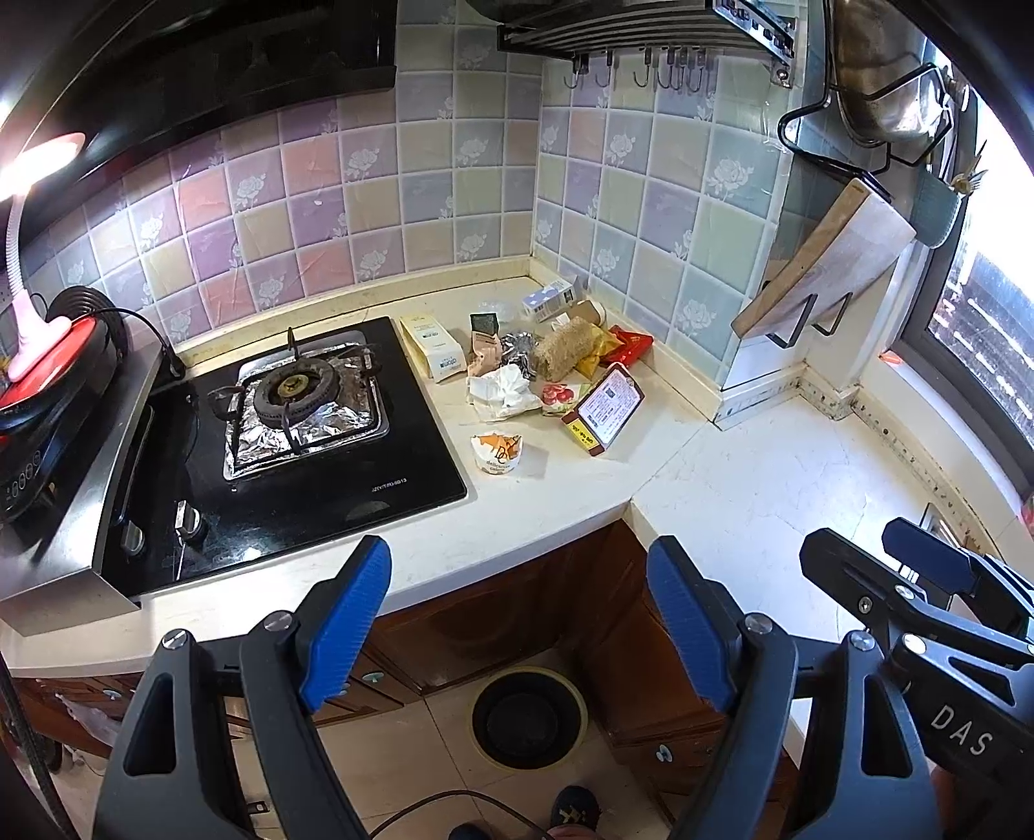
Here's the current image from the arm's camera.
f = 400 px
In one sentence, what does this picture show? It shows a kitchen corner with a gas stove and a pile of assorted packaging on the counter, seen past dark gripper jaws with blue pads.
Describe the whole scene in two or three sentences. A pale kitchen counter runs around a corner beneath pastel wall tiles, some with white flower designs. A black gas stove is on the left, wrappers and small cartons are gathered in the corner, and a wooden board leans near a window on the right. Black and blue gripper parts fill the foreground, with a round dark bin on the floor below.
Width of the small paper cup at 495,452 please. Around 5 cm.
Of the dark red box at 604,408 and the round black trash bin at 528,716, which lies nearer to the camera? The dark red box.
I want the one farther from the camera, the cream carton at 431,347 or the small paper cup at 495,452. The cream carton.
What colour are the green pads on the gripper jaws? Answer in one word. Blue
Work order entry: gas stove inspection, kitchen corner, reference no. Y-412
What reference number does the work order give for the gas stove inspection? The reference number is Y-412.
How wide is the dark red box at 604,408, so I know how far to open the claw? Around 6 cm.
